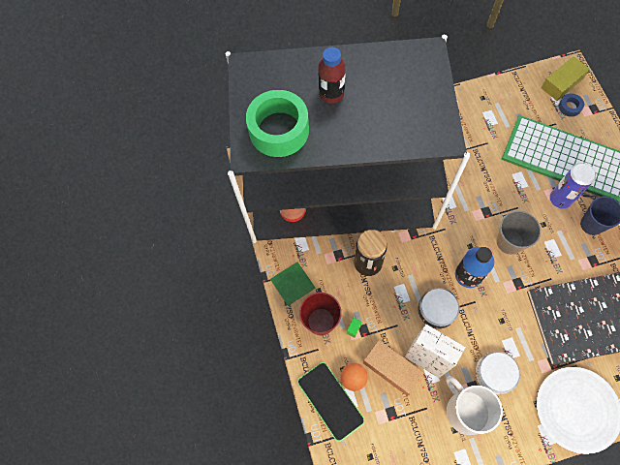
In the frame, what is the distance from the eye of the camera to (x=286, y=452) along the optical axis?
1752 mm

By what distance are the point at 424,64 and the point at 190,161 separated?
122.6 centimetres

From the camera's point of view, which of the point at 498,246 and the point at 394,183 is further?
the point at 498,246

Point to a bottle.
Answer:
(475,266)

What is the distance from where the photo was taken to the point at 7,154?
7.091ft

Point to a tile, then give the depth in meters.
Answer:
(293,283), 1.299 meters

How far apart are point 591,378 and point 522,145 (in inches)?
21.68

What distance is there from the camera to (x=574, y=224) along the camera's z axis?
1331 mm

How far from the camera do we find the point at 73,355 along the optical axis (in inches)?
74.05

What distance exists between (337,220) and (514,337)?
0.464 m

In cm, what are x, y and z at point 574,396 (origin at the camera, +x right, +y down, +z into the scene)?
(54.5, 33.8, 119.1)

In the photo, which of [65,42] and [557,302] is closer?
[557,302]

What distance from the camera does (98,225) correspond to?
204.5cm

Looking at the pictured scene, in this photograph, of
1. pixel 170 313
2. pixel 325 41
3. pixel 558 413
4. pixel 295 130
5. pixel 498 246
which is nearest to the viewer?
pixel 295 130

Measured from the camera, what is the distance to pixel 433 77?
1.080m

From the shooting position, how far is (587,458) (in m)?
1.718

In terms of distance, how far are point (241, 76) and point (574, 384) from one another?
91.8 centimetres

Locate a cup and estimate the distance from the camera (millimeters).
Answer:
[603,213], 1312 millimeters

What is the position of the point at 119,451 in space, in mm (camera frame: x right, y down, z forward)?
(-582, 671, 1769)

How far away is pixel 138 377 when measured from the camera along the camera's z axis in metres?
1.848
